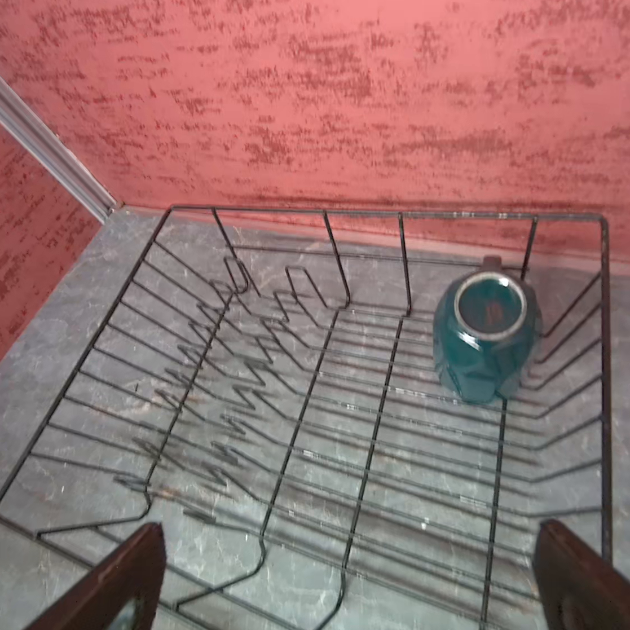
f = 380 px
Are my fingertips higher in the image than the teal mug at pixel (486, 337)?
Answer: No.
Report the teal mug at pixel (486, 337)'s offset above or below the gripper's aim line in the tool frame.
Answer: The TCP, moving up or down in gripper coordinates to center on the teal mug at pixel (486, 337), needs to go 0.032 m down.
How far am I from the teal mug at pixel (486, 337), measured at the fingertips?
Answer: The gap between the jaw tips and the teal mug at pixel (486, 337) is about 0.193 m.
